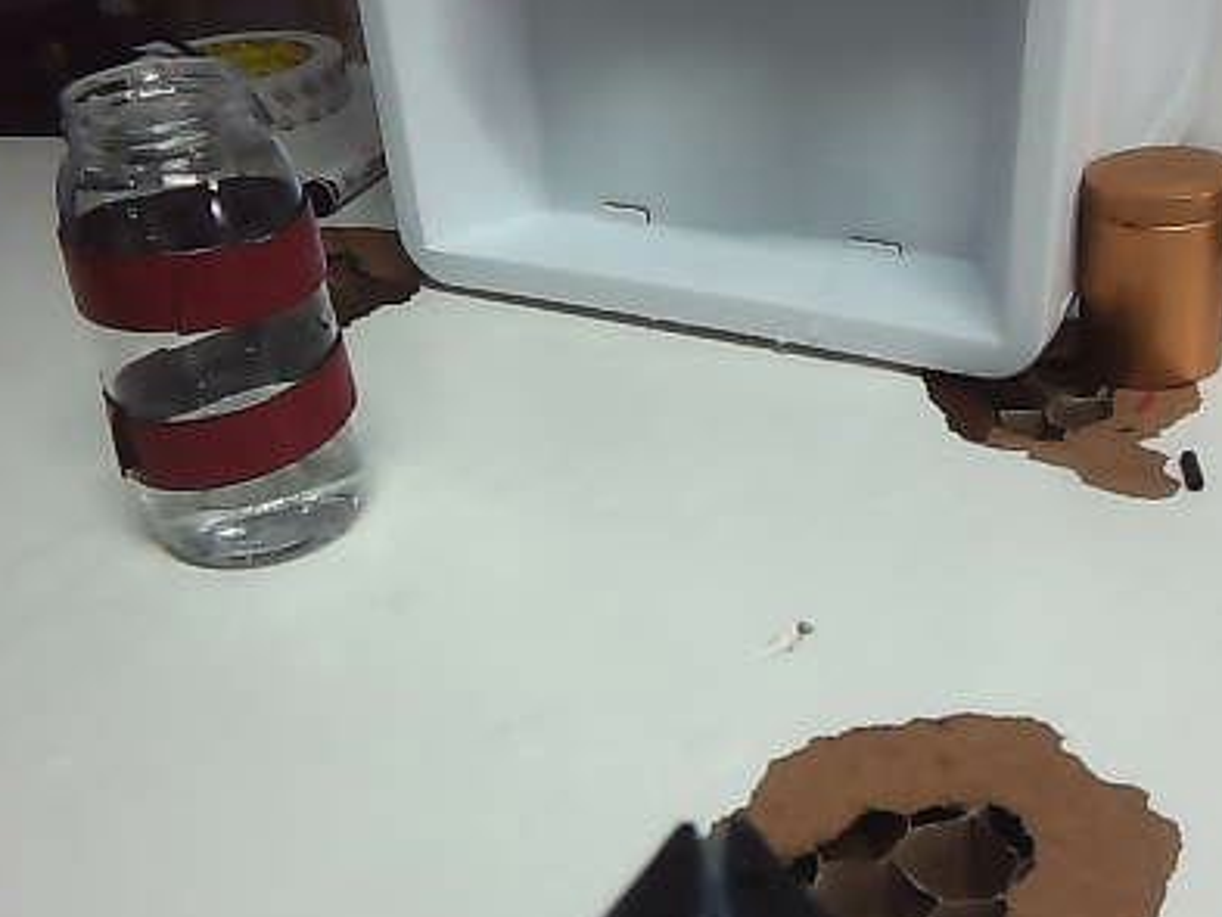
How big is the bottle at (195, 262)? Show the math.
Actual size ≈ 13.6 cm
Endpoints: (141, 60), (275, 562)
Apparent size = √((275 − 141)² + (562 − 60)²) = 520 px
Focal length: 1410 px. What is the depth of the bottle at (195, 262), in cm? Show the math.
Distance from the camera = focal length × actual size ÷ apparent size = 1410 × 13.6 ÷ 520 = 36.9 cm
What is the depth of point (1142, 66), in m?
0.486
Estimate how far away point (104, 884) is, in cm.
30.6
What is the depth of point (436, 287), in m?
0.556
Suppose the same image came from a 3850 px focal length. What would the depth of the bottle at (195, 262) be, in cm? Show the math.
Distance from the camera = focal length × actual size ÷ apparent size = 3850 × 13.6 ÷ 520 = 100.7 cm
